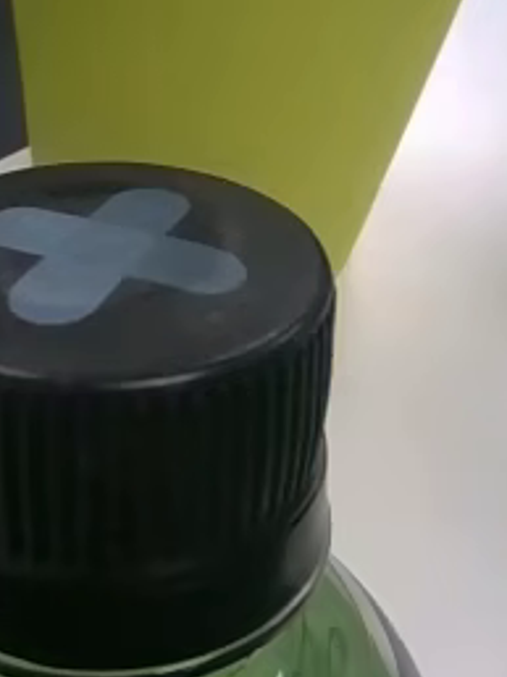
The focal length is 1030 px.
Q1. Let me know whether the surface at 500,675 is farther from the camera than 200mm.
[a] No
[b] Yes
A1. b

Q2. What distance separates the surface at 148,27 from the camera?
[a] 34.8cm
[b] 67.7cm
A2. a

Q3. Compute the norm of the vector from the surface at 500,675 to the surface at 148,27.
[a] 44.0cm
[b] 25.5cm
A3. b

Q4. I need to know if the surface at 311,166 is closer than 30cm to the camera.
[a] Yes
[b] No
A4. b

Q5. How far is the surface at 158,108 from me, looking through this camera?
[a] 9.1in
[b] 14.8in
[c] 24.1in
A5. b

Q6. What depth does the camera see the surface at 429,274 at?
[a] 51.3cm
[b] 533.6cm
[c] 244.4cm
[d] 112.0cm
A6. a

